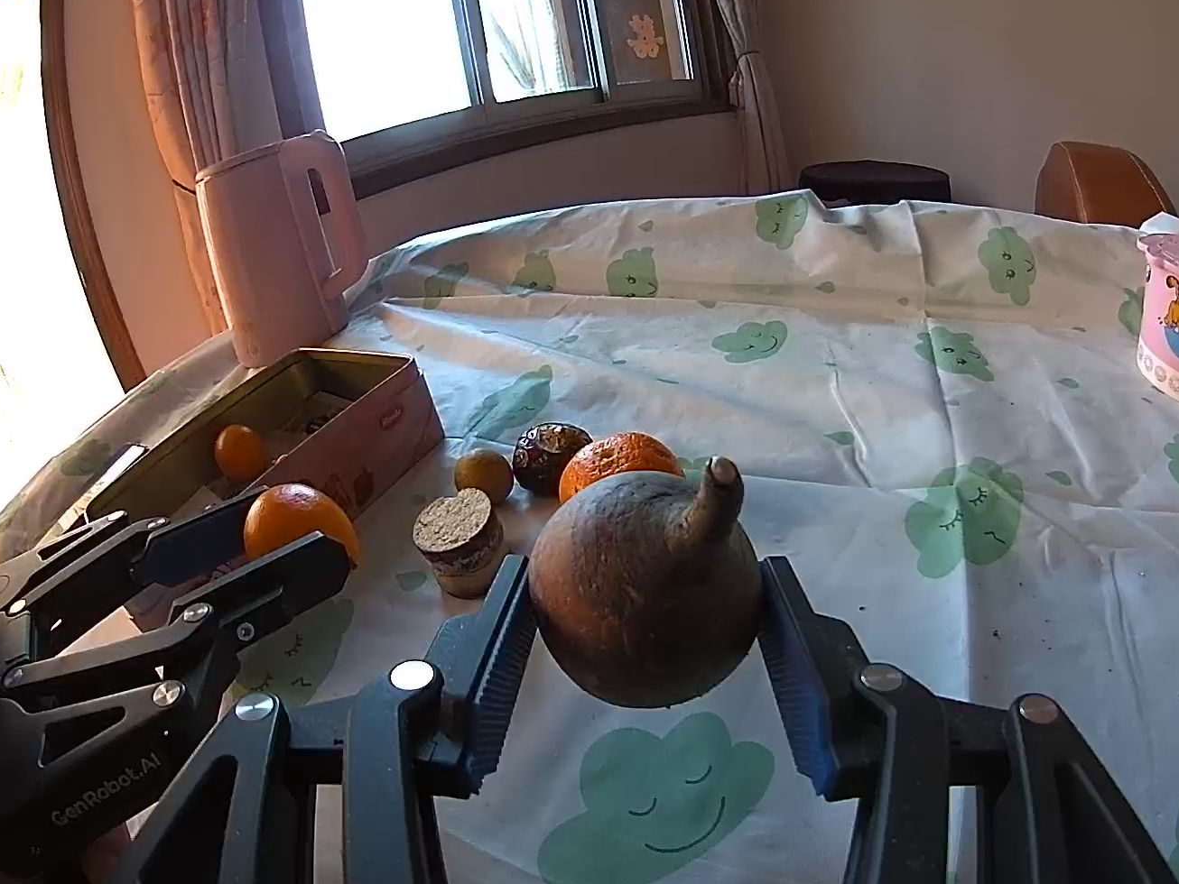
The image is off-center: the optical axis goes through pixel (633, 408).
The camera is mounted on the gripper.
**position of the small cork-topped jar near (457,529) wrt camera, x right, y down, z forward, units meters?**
[-0.065, 0.037, 0.184]

